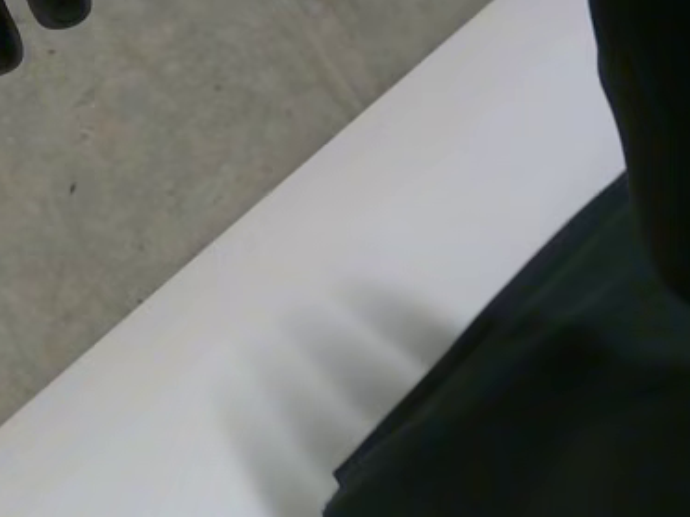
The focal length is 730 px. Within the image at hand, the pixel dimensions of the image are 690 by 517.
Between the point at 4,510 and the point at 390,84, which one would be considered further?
the point at 390,84

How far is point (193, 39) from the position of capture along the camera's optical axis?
52.2cm

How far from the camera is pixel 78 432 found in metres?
0.440

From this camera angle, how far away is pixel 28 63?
1.586 ft

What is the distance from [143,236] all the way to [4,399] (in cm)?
16.1

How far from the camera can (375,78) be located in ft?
1.905

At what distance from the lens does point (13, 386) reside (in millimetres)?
527

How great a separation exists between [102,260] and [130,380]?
0.119m

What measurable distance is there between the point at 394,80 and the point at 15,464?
397 mm

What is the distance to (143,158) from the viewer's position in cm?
52.7

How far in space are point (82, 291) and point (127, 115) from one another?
0.136 m

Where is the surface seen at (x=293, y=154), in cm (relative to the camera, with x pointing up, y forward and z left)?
(8.2, 56.9, 4.1)

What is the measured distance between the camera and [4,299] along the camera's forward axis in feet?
1.679

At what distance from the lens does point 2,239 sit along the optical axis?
50.3 centimetres

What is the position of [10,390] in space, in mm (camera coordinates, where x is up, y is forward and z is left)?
(-99, 527, 251)

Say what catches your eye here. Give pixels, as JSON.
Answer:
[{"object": "shorts", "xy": [588, 503]}]
